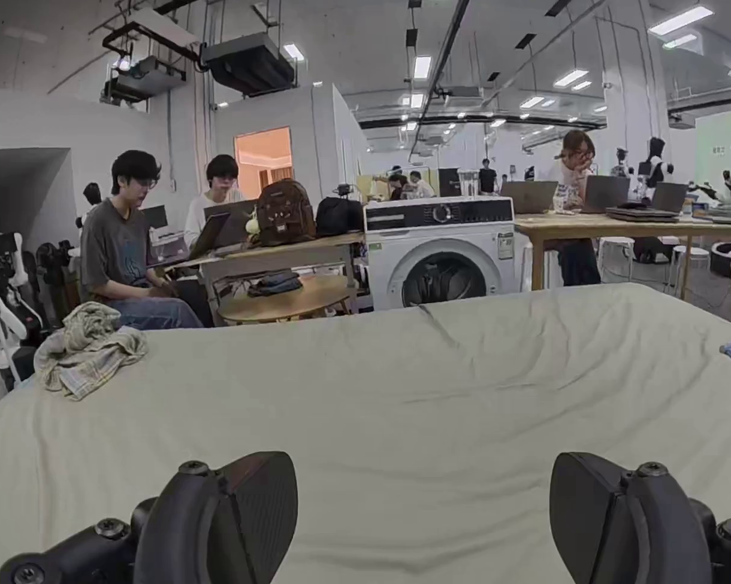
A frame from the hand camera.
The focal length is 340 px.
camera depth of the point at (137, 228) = 1.44 meters
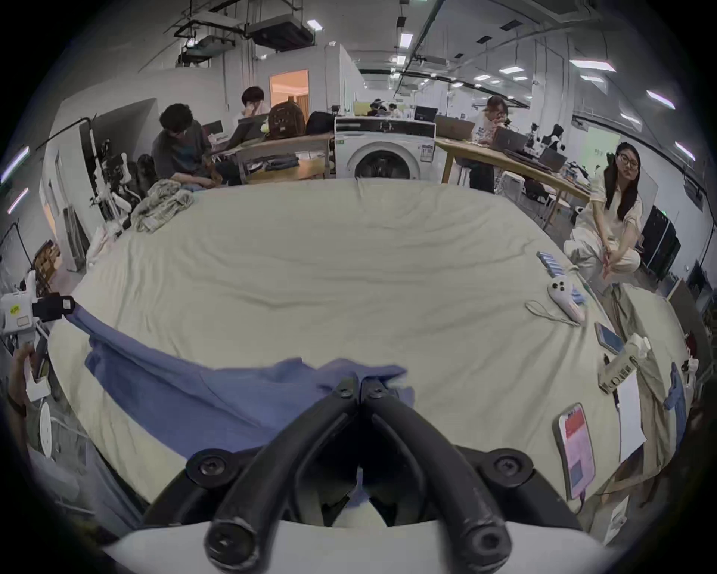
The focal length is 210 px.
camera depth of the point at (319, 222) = 0.53 meters
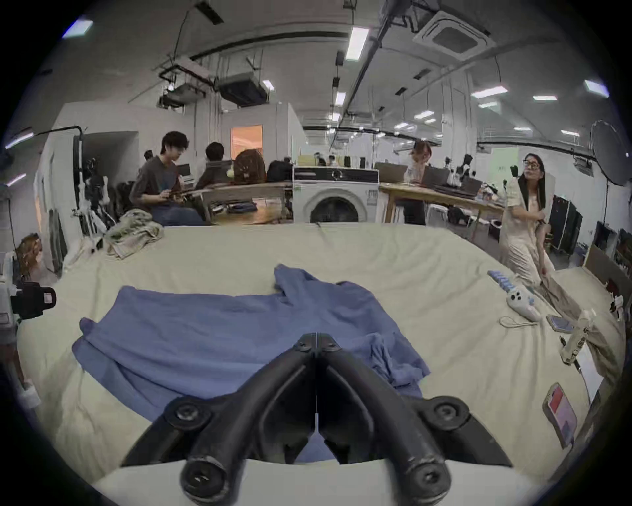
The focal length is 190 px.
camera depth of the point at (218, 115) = 4.41 meters
